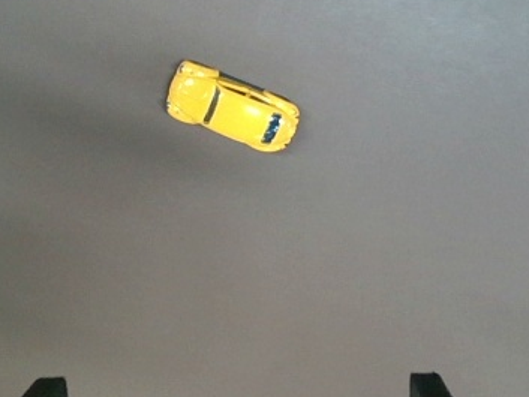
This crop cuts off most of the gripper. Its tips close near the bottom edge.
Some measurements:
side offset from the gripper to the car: 21 millimetres to the left
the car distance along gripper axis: 277 millimetres
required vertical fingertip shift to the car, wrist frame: 75 millimetres up
